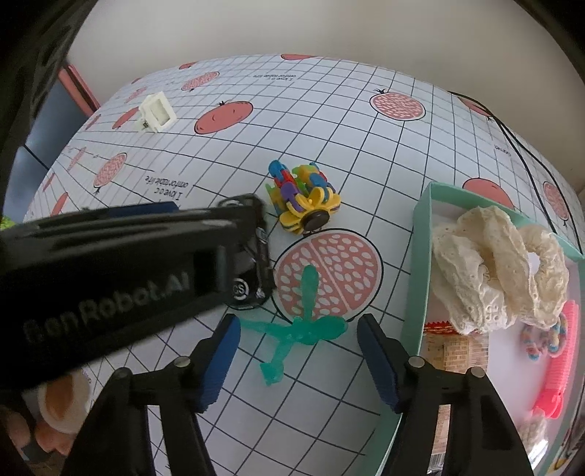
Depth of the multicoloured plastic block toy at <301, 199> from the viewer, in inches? 4.5
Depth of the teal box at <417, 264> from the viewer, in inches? 4.7
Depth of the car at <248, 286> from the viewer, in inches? 4.5
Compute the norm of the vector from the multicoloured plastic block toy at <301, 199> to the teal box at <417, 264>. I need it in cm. 7.6
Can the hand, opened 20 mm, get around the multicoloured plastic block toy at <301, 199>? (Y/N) N
